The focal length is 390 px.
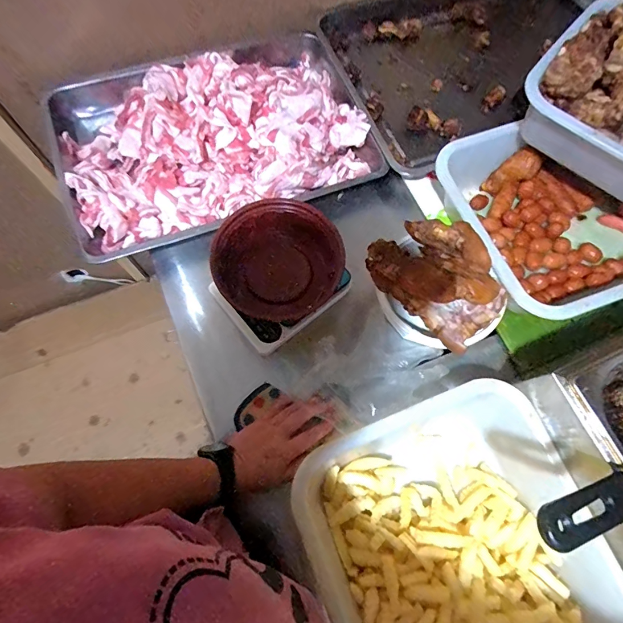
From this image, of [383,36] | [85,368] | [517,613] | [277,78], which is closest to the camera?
[517,613]

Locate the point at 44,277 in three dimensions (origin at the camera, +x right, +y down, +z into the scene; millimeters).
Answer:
(-756, -97, 1114)

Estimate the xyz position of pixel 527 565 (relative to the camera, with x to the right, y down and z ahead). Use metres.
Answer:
(0.251, 0.294, 0.457)

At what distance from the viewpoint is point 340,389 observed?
521 millimetres

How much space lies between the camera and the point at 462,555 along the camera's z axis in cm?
44.9

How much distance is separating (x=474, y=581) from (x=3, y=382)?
1372 millimetres

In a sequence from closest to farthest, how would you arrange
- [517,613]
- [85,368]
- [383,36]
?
[517,613], [383,36], [85,368]

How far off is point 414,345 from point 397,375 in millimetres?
53

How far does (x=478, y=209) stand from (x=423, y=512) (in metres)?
0.466

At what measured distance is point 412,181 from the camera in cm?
66.5

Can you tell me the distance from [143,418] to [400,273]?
3.634 ft

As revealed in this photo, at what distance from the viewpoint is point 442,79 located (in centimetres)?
72.0

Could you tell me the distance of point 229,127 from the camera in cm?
61.0

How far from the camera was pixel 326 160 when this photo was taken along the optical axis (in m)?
0.655

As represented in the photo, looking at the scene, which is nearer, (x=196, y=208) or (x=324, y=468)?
(x=324, y=468)

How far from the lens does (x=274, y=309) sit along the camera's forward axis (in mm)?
543

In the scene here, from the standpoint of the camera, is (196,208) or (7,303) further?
(7,303)

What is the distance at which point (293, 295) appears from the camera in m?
0.548

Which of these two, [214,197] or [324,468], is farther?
[214,197]

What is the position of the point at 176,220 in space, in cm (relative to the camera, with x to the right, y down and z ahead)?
(-20.5, -13.8, 59.9)

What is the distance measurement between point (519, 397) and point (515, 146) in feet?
1.344

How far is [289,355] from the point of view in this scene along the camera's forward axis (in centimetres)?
58.5

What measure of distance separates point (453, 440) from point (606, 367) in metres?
0.203
